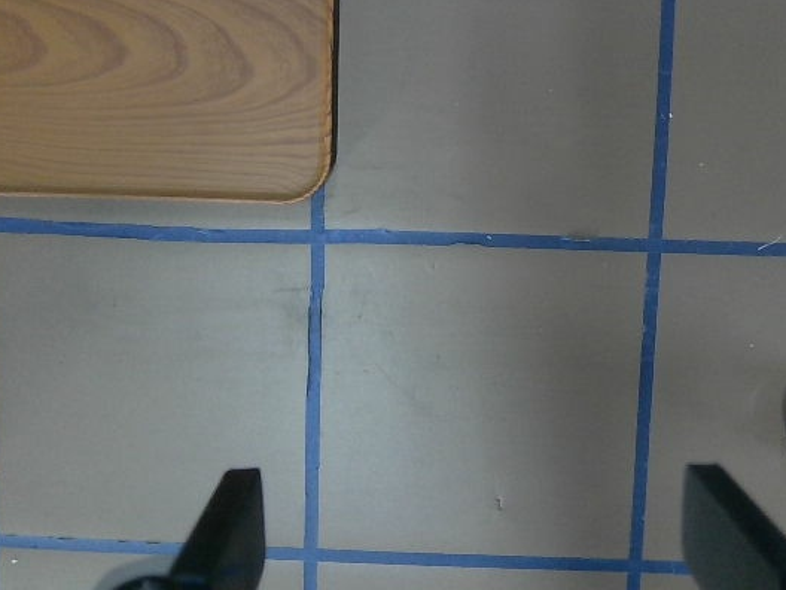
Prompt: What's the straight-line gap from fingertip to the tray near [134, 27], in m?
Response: The fingertips are 0.438m from the tray.

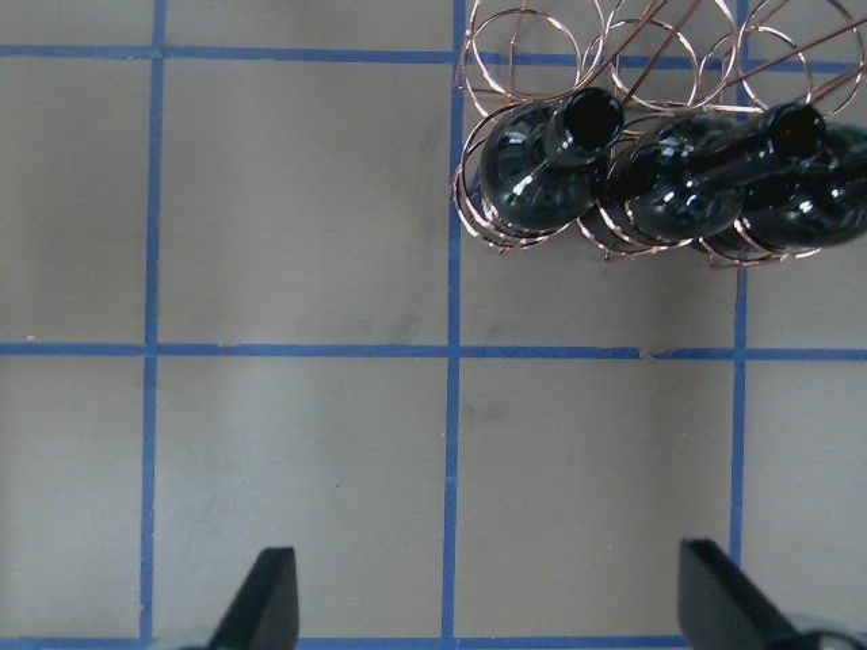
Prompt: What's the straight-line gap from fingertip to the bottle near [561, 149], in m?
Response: The fingertips are 0.180m from the bottle near [561, 149].

